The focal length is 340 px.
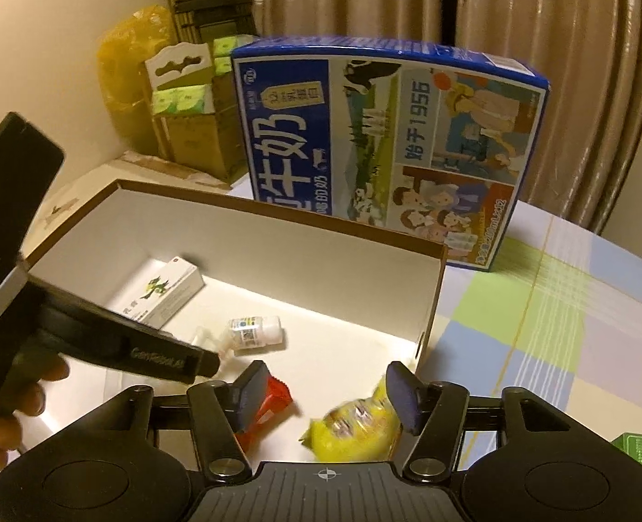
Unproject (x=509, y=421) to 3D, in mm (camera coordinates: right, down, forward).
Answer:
(45, 37, 65)

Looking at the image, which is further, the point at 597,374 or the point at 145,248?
the point at 145,248

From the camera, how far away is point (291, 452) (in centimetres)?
22.8

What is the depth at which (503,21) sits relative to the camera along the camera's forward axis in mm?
897

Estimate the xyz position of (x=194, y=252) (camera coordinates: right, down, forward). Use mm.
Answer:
(-135, -10, 347)

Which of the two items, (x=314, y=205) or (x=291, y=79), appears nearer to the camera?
(x=291, y=79)

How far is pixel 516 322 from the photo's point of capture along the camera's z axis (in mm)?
307

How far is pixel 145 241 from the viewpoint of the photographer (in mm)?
374

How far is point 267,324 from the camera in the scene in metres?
0.291

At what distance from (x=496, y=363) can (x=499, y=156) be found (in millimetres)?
187

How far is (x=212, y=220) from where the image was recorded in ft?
0.981

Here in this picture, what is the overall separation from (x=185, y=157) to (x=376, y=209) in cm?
104.5

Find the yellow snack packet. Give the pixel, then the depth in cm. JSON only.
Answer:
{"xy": [355, 432], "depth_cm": 18.6}

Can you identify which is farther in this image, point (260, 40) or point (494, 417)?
point (260, 40)

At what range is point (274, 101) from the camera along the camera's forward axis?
11.38 inches

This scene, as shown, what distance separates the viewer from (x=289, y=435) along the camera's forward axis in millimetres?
239

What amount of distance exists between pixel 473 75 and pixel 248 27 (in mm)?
1806

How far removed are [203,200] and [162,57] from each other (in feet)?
4.030
